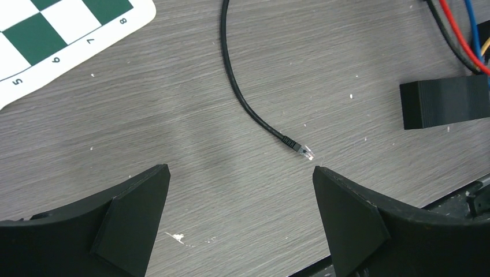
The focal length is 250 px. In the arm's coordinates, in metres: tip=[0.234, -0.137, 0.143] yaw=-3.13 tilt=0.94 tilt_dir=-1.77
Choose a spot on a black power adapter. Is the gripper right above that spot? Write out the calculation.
Black power adapter: at (449, 100)
Going straight down, the gripper lands at: (207, 159)
Offset right in the image ≈ 0.338 m
Offset up in the image ≈ 0.080 m
Image right, in the arm's axes = (cos(yaw), sin(yaw)) = (cos(-3.13), sin(-3.13)) = (-1.000, -0.012)
Image up, in the arm's axes = (-sin(yaw), cos(yaw)) = (0.012, -1.000)
Move = offset right * image right + offset up * image up = 0.338 * (-1.000, -0.012) + 0.080 * (0.012, -1.000) = (-0.337, -0.084) m
Goal = tip + move = (0.234, -0.137) + (-0.337, -0.084) = (-0.103, -0.221) m
Length of the move = sqrt((-0.337)^2 + (-0.084)^2) = 0.347 m
Lined up (within 0.02 m)? 0.347 >= 0.02, so no
